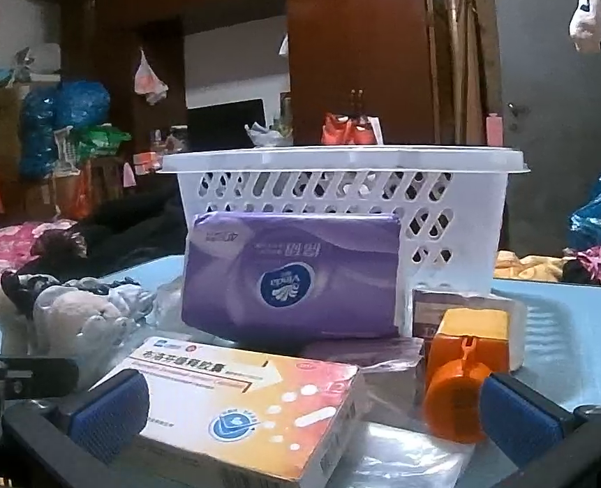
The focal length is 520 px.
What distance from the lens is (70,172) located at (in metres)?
3.07

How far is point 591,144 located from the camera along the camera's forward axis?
2.41 meters

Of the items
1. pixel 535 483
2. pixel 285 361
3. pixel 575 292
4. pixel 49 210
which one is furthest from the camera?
pixel 49 210

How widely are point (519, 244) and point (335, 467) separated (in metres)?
2.71

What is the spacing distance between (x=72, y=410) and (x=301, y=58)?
281.1 centimetres

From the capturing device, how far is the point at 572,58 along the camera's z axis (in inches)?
92.99

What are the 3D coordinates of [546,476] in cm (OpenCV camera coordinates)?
(3.6, 3.5, 6.6)

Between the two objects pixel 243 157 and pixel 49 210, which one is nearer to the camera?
pixel 243 157

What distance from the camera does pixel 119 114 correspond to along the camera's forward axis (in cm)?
334.6

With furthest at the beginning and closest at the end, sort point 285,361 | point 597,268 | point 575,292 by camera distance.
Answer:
point 597,268 → point 575,292 → point 285,361

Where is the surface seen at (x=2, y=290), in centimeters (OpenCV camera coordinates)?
(-17.8, 2.6, 27.4)

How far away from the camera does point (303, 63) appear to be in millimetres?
2710

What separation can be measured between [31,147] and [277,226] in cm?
351.2

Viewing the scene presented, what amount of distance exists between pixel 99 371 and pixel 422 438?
0.18 metres

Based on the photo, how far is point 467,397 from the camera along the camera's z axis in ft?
0.67

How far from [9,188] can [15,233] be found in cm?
150.2

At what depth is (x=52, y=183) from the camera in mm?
3129

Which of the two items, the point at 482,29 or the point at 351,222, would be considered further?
the point at 482,29

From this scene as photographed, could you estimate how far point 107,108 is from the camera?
10.647ft

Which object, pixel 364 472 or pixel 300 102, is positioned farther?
pixel 300 102

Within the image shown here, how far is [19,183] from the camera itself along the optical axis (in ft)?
10.82

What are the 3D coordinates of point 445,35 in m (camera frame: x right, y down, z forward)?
(0.784, -1.144, 2.615)

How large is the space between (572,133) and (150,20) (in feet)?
8.68
